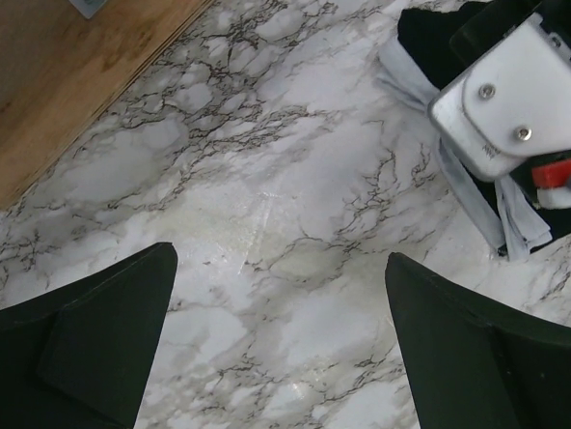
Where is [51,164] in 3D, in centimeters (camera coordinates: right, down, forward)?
(-20.3, -4.3, 32.7)

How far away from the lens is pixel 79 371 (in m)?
0.086

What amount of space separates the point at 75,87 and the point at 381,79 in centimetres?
25.6

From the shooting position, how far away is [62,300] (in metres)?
0.089

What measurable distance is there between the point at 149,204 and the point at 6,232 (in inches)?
5.34

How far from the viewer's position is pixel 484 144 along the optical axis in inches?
5.48

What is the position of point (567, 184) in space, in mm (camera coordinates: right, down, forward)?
(102, -11, 135)

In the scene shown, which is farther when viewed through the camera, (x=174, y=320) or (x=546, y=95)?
(x=174, y=320)

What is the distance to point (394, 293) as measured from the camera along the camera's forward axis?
0.133m

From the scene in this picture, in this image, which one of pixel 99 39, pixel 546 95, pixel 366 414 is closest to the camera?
pixel 546 95

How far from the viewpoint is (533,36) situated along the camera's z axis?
0.127 m

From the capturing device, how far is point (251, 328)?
30.8 cm

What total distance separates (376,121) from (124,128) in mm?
213

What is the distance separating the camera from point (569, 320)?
0.283 metres

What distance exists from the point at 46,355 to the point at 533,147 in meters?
0.157

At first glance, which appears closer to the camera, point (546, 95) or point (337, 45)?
point (546, 95)

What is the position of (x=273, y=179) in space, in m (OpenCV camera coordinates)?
(-0.010, -0.029, 0.310)

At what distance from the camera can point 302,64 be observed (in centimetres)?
31.2

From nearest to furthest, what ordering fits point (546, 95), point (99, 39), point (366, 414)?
point (546, 95) → point (366, 414) → point (99, 39)

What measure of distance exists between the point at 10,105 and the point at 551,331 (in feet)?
1.314

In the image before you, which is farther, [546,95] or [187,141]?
[187,141]

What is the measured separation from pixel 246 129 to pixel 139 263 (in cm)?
21.4

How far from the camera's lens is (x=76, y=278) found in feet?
1.066
